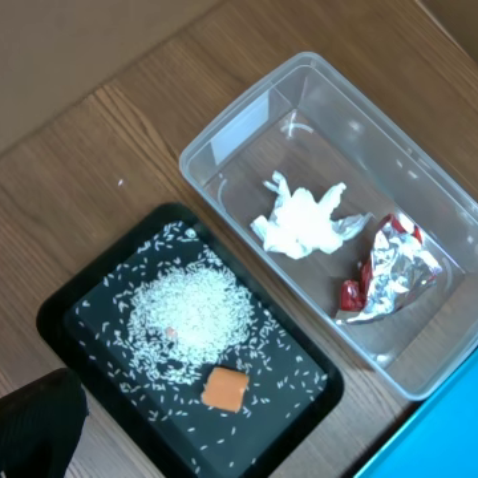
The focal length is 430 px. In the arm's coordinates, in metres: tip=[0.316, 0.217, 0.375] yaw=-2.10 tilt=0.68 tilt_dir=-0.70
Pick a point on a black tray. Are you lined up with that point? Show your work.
Black tray: at (81, 312)
Going straight down, the gripper lands at: (239, 343)
Error right in the image ≈ -0.166 m
Error up in the image ≈ 0.029 m
Image right, in the arm's axes = (cos(yaw), sin(yaw)) = (cos(-2.10), sin(-2.10)) = (-0.505, -0.863)
Image up, in the arm's axes = (-sin(yaw), cos(yaw)) = (0.863, -0.505)
Move = error right × image right + error up × image up = -0.166 × (-0.505, -0.863) + 0.029 × (0.863, -0.505) = (0.109, 0.129) m
Target = tip + move = (0.316, 0.217) + (0.109, 0.129) = (0.425, 0.346) m
Length of the move = √(0.109² + 0.129²) = 0.169 m
Lined up (within 0.02 m)? 0.169 ≥ 0.02, so no
